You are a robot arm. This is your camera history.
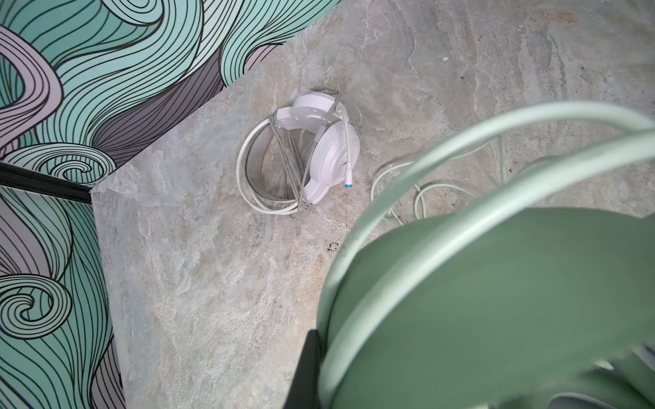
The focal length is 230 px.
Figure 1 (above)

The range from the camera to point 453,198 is 35.3 cm.
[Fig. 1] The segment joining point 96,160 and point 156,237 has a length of 25.7 cm.
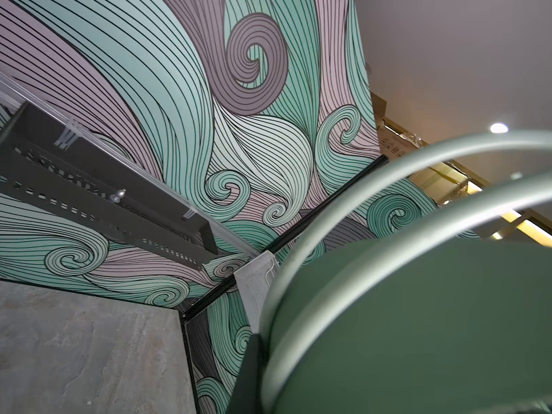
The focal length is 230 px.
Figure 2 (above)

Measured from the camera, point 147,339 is 70.4 cm away.
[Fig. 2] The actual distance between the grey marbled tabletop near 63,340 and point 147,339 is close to 23.2 cm.
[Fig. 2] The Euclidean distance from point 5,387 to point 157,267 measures 37.3 cm.
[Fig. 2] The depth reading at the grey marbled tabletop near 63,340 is 51.5 cm.
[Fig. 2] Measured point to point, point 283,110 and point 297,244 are 53.9 cm apart.
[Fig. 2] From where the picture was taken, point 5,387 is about 39.5 cm away.
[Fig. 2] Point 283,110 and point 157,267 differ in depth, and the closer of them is point 283,110.
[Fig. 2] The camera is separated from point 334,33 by 51.3 cm.
